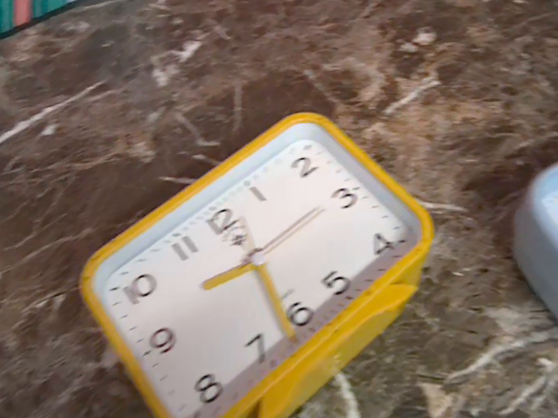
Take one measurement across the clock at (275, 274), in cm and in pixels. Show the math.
Real span ≈ 14.5 cm
Endpoints: (131, 378), (399, 186)
Span in pixels = √((399 - 131)² + (378 - 186)²) = 330 px
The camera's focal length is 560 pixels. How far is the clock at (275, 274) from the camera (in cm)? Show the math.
Depth = focal length · real span / span in pixels = 560 · 14.5 / 330 = 24.6 cm
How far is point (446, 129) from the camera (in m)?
0.333
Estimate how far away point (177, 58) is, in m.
0.379
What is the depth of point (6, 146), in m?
0.349
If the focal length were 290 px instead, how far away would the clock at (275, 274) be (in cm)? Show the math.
Depth = focal length · real span / span in pixels = 290 · 14.5 / 330 = 12.7 cm
